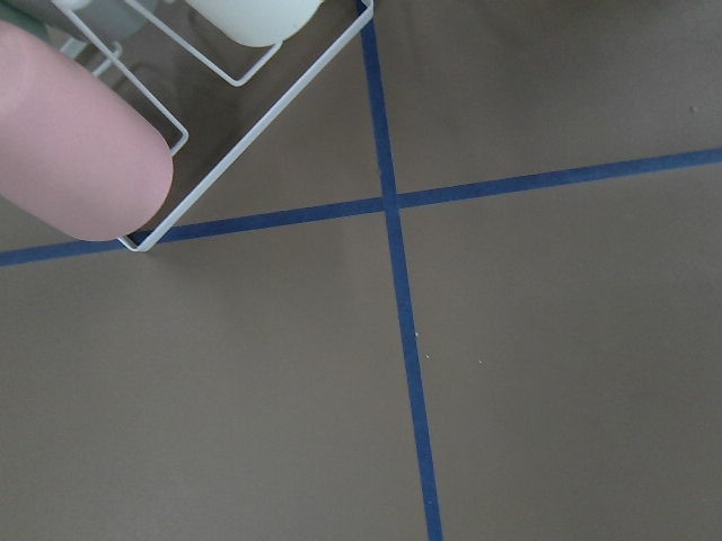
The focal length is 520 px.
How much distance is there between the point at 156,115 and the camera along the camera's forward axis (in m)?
0.351

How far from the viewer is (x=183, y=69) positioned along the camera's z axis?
1.152 feet

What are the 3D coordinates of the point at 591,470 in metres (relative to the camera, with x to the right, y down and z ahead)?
(0.152, 0.130, 0.346)

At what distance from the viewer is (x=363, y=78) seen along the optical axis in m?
0.348

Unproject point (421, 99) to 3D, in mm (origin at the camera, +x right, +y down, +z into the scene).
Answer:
(39, -115, 347)

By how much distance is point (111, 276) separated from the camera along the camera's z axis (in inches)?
13.95

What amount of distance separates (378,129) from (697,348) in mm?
255

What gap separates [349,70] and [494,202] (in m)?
0.130

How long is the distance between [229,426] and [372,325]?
118mm

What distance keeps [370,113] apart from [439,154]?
5.3 cm

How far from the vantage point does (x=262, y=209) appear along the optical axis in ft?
1.151

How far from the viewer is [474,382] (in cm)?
34.8

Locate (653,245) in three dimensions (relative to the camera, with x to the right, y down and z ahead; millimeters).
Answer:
(191, -19, 343)

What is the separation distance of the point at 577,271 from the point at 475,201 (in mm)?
81

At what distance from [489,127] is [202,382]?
0.255 meters

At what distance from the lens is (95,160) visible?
242 mm

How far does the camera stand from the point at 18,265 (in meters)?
0.356

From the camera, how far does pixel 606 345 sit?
1.132 feet
